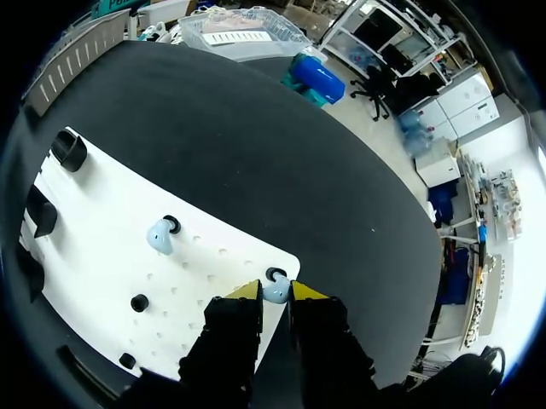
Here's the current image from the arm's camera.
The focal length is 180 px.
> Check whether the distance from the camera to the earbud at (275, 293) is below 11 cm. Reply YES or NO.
YES
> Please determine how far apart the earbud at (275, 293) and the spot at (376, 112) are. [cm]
249.3
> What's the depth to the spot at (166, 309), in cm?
9.4
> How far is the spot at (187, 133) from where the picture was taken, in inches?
5.2
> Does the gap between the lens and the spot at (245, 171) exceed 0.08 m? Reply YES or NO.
YES
